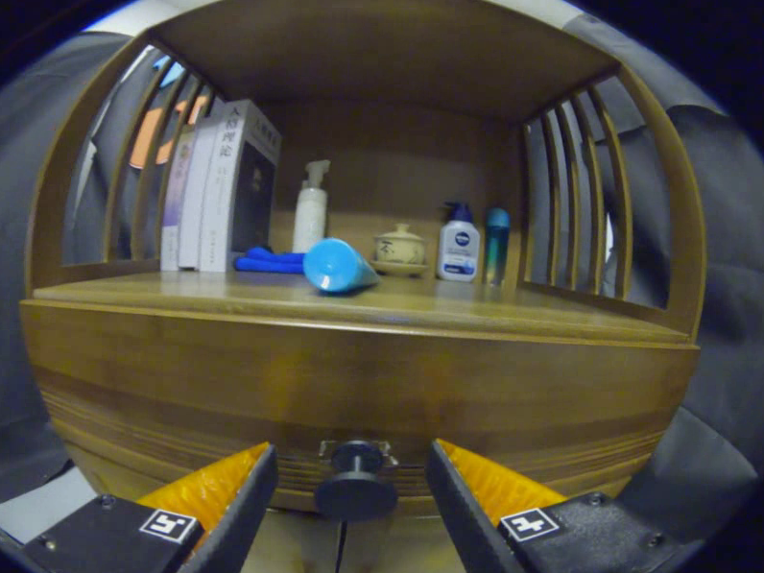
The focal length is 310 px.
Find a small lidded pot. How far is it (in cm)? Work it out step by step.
Pixel: (400, 247)
Edges: (374, 246), (425, 253)
Span in the image = √((425 − 374)² + (253 − 246)²) = 51 px
Physical span ≈ 6.9 cm
Distance = focal length × physical span / span in the image = 310 × 6.9 / 51 = 41.9 cm
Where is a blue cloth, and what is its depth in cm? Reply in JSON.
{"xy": [269, 260], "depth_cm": 34.6}
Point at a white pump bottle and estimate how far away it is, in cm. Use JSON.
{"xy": [312, 212], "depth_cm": 41.2}
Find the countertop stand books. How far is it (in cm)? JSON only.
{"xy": [219, 192], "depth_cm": 30.4}
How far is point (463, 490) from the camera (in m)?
0.096
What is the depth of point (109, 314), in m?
0.131
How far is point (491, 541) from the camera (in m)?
0.061
